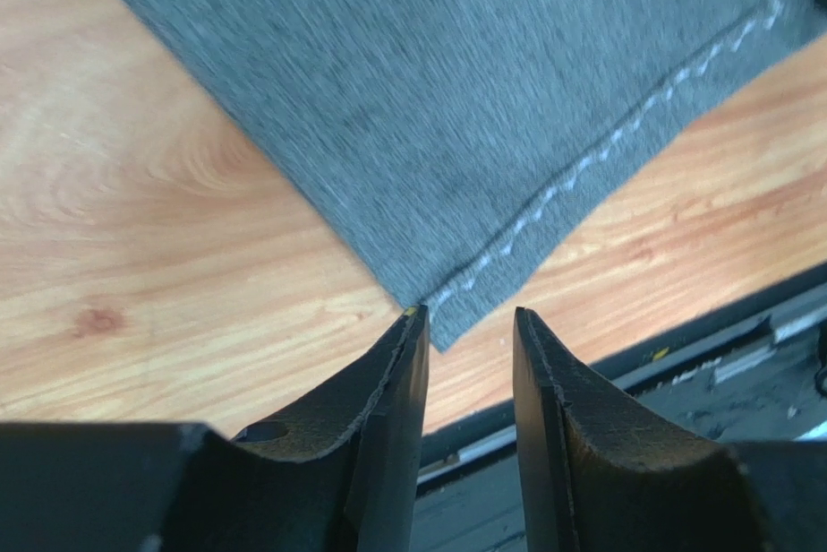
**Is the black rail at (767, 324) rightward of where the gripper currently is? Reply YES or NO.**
YES

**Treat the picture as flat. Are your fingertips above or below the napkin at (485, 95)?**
The fingertips appear below the napkin at (485, 95) in the picture.

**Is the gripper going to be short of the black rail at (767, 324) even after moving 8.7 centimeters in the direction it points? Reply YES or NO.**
YES

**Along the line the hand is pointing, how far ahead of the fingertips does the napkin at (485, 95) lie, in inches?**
5.1 inches ahead.

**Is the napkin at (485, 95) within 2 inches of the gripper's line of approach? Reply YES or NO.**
YES

